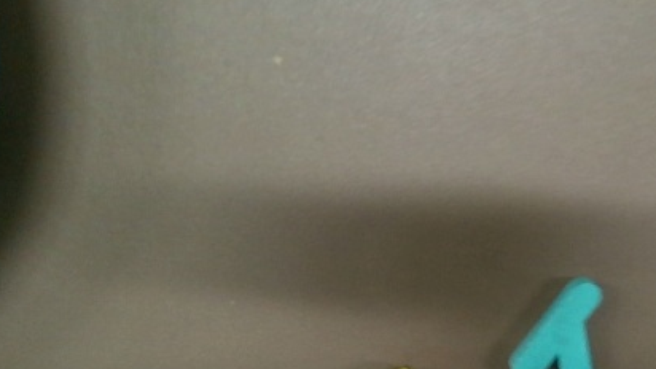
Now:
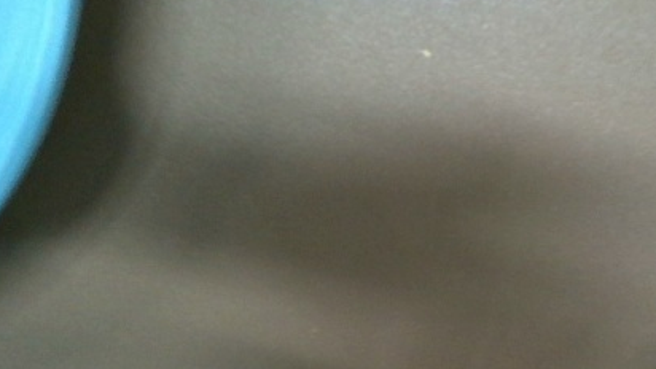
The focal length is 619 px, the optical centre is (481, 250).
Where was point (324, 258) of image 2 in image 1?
[228, 237]
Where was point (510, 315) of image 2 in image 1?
[390, 266]
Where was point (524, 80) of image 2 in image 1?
[361, 68]
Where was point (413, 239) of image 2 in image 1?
[297, 211]
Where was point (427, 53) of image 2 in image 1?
[278, 59]
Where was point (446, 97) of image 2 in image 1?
[302, 92]
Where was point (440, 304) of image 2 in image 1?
[330, 264]
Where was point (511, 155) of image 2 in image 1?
[364, 130]
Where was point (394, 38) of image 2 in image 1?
[251, 52]
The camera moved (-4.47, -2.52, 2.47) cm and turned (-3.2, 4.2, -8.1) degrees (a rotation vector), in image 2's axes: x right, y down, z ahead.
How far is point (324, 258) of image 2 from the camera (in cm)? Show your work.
Match in image 1: (228, 237)
Lens distortion: small
Without the rotation = (228, 237) rotated by (3.2, -4.2, 8.1) degrees = (179, 161)
Parallax in x = 179 - 324 = -145 px
Pixels from centre = 179 - 481 = -302 px
Depth = (focal length * move right - pixels from centre * move ahead) / parallax = (619 * (-4.47) - (-302) * 2.47) / (-145) = (-2766.93 - (-745.94)) / (-145) = -2020.99 / (-145) = 13.9 cm
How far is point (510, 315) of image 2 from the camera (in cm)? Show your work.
Match in image 1: (390, 266)
Lens distortion: small
Without the rotation = (390, 266) rotated by (3.2, -4.2, 8.1) degrees = (344, 215)
Parallax in x = 344 - 510 = -166 px
Pixels from centre = 344 - 481 = -137 px
Depth = (focal length * move right - pixels from centre * move ahead) / parallax = (619 * (-4.47) - (-137) * 2.47) / (-166) = (-2766.93 - (-338.39)) / (-166) = -2428.54 / (-166) = 14.6 cm
